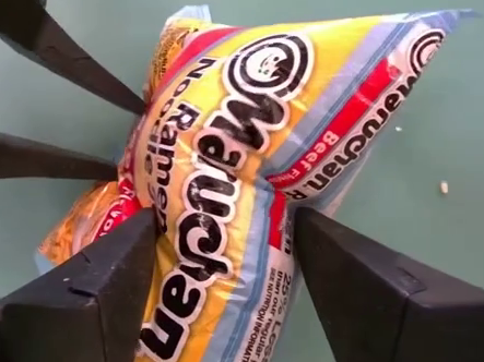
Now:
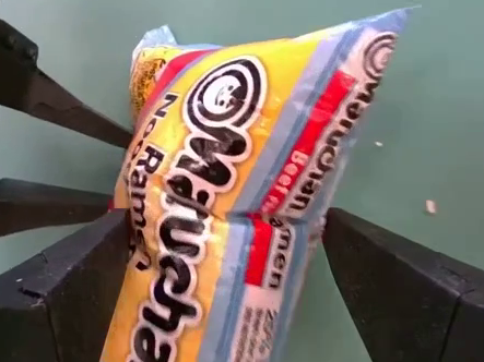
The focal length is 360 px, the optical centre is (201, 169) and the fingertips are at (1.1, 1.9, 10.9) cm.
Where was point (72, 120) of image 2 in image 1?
[81, 72]
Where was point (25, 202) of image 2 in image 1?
[21, 147]
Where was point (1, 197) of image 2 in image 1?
out of view
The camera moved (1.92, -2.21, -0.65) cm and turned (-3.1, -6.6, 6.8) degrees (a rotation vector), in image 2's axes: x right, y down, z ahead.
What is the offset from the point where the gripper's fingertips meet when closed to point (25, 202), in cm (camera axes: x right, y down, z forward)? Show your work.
In image 1: (21, 147)
Lens distortion: small
Without the rotation = (21, 147) rotated by (3.1, 6.6, -6.8) degrees = (67, 147)
Parallax in y = 147 − 202 = -55 px
Pixels from centre = 147 − 169 = -22 px
Depth = (focal length × move down − pixels from centre × move ahead) / parallax = (360 × (-2.21) − (-22) × (-0.65)) / (-55) = (-795.6 − 14.3) / (-55) = -809.9 / (-55) = 14.7 cm
Right of the camera = (x − centre x) × depth / focal length = (25 − 201) × 14.7 / 360 = -7.2 cm
Down from the camera = (y − centre y) × depth / focal length = (202 − 169) × 14.7 / 360 = 1.3 cm
From the fingertips = (right, down, depth) − fingertips = (-7.2, 1.3, 14.7) − (1.1, 1.9, 10.9) = (-8.3, -0.6, 3.8) cm
Between the fingers? no
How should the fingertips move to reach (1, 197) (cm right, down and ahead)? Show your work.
In image 1: out of view, so can't triangulate
Depth by eye ≈ 14.5 cm
Right of the camera = (x − centre x) × depth / focal length = (1 − 201) × 14.5 / 360 = -8.1 cm
Down from the camera = (y − centre y) × depth / focal length = (197 − 169) × 14.5 / 360 = 1.1 cm
From the fingertips = (right, down, depth) − fingertips = (-8.1, 1.1, 14.5) − (1.1, 1.9, 10.9) = (-9.2, -0.8, 3.6) cm
Between the fingers? no
